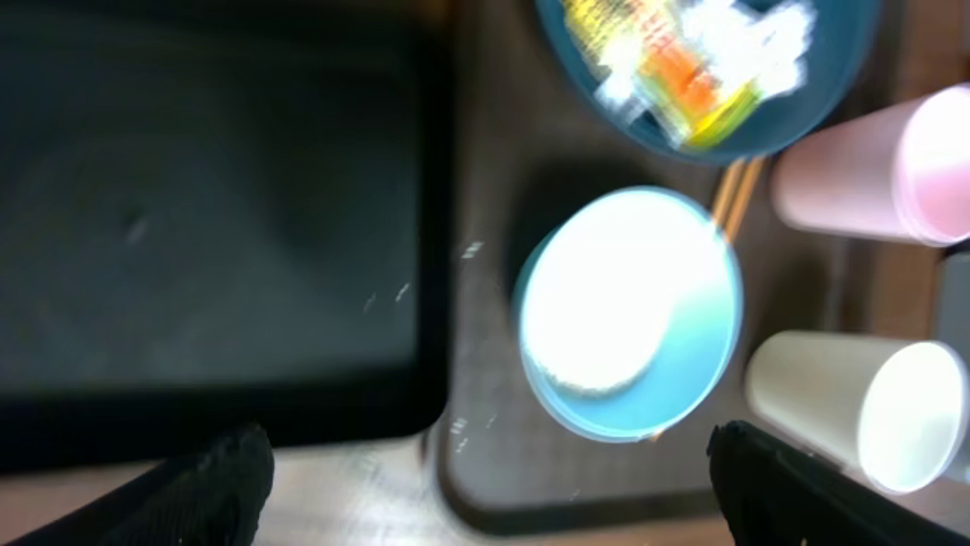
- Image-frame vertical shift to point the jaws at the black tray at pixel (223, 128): up
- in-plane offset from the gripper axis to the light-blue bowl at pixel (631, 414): right 74 millimeters and down 104 millimeters
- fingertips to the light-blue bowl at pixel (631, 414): 178 millimeters
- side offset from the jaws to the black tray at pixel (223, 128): left 118 millimeters
